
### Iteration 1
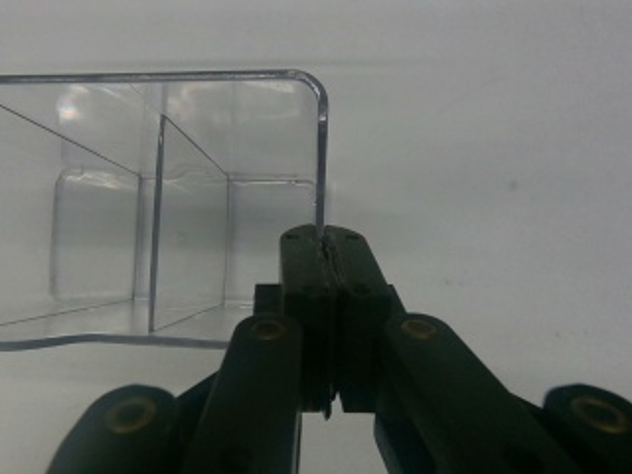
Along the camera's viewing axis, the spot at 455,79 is 19.6 centimeters out.
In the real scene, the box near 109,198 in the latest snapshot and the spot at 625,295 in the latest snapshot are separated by 23.5 centimeters, point to point.

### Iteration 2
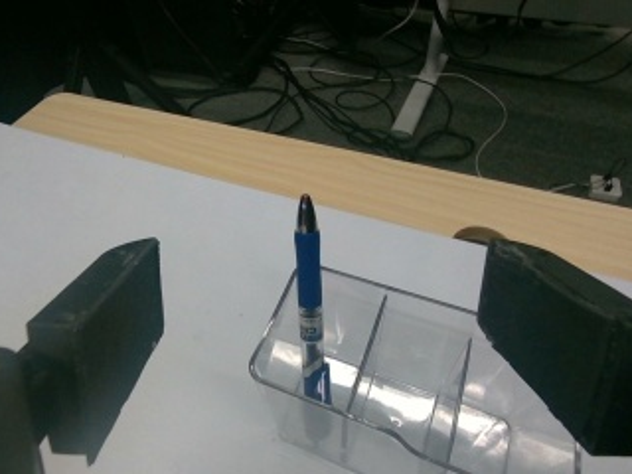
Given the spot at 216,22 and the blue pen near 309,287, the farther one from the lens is the spot at 216,22.
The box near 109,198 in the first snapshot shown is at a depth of 19.4 centimeters.
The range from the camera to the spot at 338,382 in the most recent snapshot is 27.4 centimeters.
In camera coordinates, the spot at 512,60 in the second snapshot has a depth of 166.6 centimeters.
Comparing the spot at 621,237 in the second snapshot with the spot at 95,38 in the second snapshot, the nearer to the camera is the spot at 621,237 in the second snapshot.
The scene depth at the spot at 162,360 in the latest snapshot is 28.7 centimeters.
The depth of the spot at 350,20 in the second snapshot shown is 172.9 centimeters.
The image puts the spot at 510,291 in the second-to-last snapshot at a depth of 19.6 centimeters.
